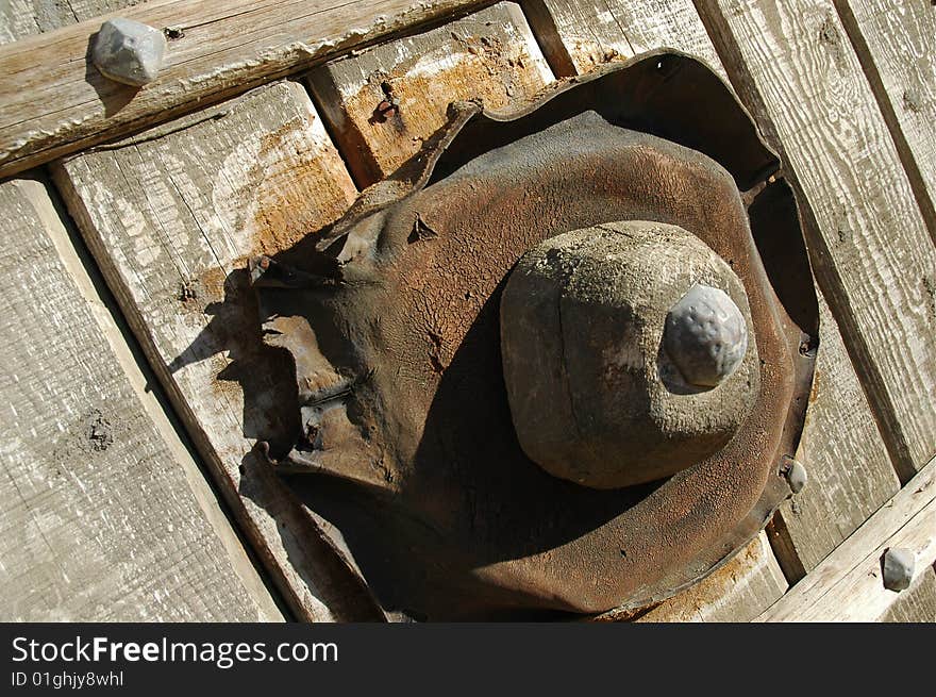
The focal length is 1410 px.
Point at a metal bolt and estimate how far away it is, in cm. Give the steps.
Position in the image: (705, 335)
Edges: (701, 284), (709, 386)
Span in the image = √((709 − 701)² + (386 − 284)²) = 102 px
Physical span ≈ 6.0 cm
Depth = focal length × physical span ÷ span in the image = 1410 × 6.0 ÷ 102 = 82.9 cm
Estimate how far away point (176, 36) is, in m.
0.856
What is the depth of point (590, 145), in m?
0.917
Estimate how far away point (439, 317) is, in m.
0.883
